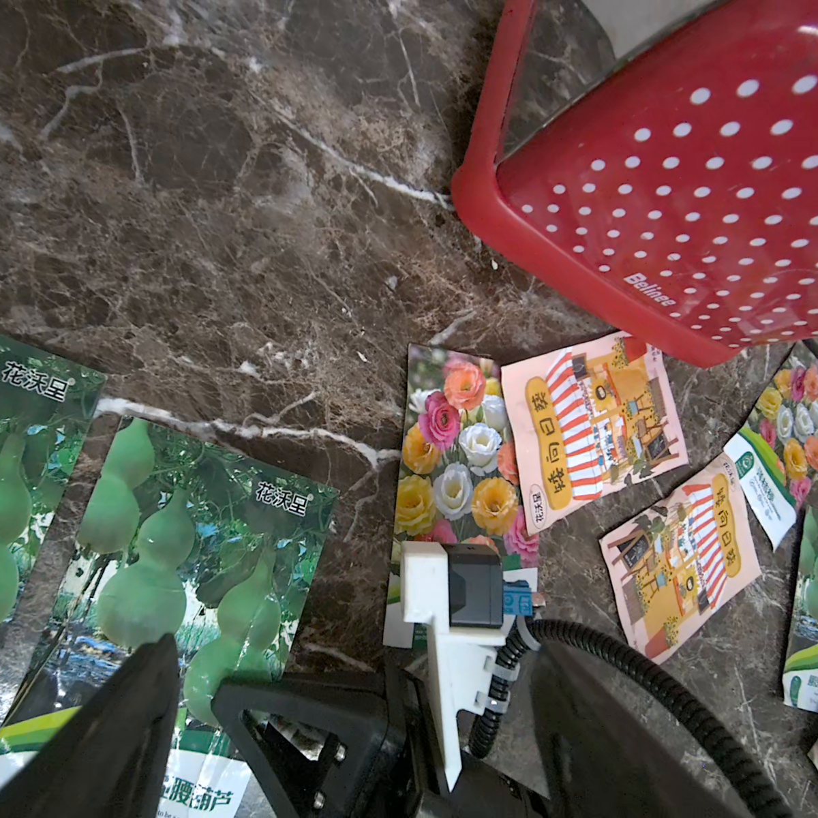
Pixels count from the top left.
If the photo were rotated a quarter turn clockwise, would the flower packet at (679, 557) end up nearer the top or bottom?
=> bottom
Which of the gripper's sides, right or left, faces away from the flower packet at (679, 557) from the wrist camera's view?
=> left
